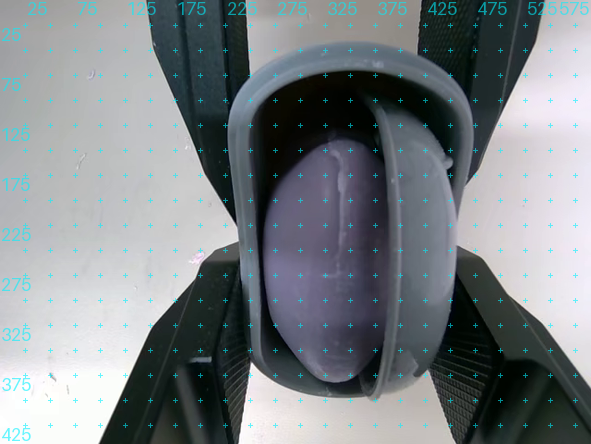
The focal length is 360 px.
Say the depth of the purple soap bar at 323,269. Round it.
6 cm
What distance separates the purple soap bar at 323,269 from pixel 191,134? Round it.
3 cm
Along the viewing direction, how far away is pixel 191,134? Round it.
7 cm
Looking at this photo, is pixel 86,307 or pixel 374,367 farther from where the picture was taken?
pixel 86,307
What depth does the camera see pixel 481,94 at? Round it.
6 cm
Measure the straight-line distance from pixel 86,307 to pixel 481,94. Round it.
15 cm
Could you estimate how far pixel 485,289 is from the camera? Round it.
7 cm
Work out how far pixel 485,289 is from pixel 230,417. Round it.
5 cm
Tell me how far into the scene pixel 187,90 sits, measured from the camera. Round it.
6 cm
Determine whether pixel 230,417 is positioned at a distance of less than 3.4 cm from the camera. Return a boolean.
false
